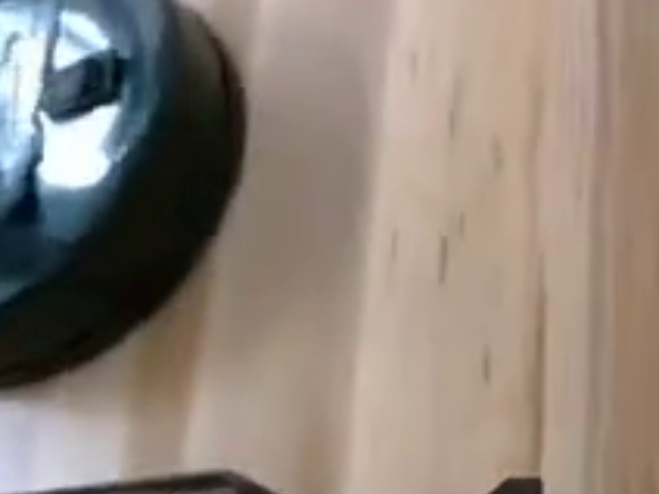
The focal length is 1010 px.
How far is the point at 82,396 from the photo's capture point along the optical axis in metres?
0.279

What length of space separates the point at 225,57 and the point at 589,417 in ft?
0.523

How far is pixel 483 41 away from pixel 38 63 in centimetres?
11.8

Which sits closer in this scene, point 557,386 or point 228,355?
point 557,386

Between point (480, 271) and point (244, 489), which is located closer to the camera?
point (244, 489)

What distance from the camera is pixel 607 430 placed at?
0.204 metres

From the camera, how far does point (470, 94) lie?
264mm

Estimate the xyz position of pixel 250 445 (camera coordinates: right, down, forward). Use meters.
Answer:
(-0.018, 0.047, 0.246)

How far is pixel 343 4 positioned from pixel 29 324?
12.1 centimetres

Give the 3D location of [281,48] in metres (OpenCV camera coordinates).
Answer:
(-0.012, -0.056, 0.304)

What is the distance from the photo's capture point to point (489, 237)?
0.240 meters

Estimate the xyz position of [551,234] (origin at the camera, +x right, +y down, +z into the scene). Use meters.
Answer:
(0.052, -0.003, 0.233)

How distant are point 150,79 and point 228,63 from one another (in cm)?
3.9

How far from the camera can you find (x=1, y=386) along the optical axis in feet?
0.962

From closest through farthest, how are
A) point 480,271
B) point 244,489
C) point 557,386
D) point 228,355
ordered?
point 244,489 < point 557,386 < point 480,271 < point 228,355

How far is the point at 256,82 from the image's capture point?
0.303 metres

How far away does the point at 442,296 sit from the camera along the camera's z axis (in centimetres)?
23.9

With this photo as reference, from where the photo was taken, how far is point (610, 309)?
217 mm

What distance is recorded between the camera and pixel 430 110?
0.879 ft

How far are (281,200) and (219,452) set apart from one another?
6.9 centimetres

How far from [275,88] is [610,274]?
11.9 cm

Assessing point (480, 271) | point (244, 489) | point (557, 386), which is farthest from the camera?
point (480, 271)
